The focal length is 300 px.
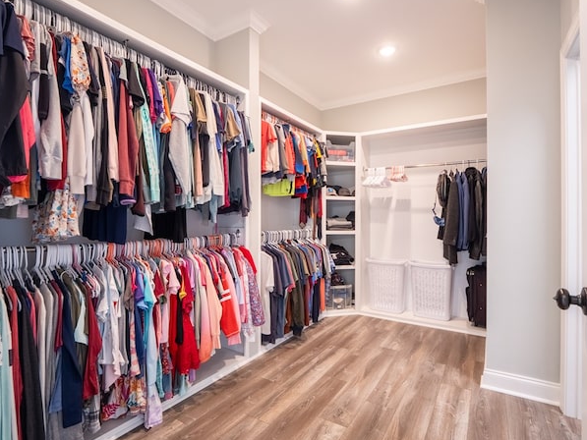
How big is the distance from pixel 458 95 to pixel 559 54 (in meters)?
1.72

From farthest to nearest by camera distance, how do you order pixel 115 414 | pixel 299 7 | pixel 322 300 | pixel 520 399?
pixel 322 300 > pixel 299 7 > pixel 520 399 > pixel 115 414

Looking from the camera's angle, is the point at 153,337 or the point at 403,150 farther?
the point at 403,150

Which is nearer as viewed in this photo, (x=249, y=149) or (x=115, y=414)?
(x=115, y=414)

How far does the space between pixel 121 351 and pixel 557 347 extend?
253 centimetres

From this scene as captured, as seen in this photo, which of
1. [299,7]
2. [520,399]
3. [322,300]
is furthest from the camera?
[322,300]

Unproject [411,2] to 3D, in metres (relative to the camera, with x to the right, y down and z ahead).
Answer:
(0.90, -1.67, 2.33)

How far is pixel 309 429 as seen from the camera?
1641 mm

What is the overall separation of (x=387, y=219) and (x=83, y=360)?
3292mm

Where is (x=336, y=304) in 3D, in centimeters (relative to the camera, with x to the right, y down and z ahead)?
(52, 103, 364)

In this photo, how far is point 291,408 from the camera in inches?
72.0

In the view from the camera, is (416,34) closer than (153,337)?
No

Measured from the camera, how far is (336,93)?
4038 mm

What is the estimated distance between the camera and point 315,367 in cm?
233

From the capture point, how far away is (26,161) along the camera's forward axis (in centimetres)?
107

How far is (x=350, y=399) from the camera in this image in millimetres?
1920

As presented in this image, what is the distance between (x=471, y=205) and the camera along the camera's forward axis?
2913 mm

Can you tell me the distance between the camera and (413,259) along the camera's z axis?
11.9 feet

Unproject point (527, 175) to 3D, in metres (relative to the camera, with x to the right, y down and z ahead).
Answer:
(1.49, -0.28, 1.92)

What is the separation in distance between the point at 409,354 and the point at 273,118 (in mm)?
2430

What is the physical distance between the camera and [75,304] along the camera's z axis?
136 centimetres

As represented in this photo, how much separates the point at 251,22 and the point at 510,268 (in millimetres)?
2684

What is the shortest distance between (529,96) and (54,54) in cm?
259
